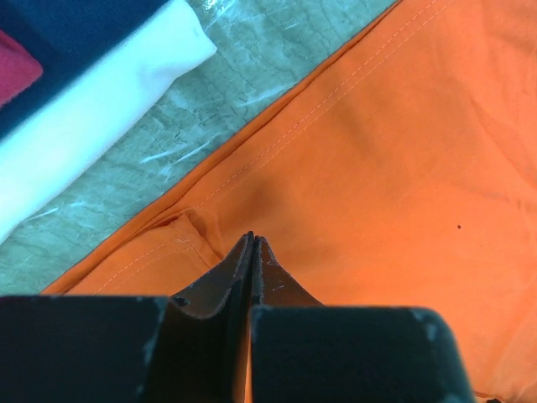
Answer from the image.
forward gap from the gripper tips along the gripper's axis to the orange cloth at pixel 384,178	63 millimetres
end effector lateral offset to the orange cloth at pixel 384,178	right by 79 millimetres
